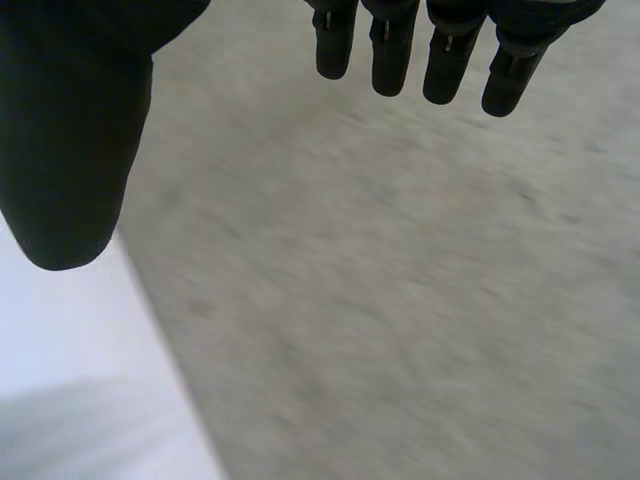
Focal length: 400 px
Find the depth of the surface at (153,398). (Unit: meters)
0.480 meters
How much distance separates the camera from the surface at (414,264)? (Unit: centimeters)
56.2 centimeters
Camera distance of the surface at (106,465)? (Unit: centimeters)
35.3 centimeters
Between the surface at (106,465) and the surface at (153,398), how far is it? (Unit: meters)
0.127 meters
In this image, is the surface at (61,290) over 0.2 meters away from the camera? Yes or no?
yes
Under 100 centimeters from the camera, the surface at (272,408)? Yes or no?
yes
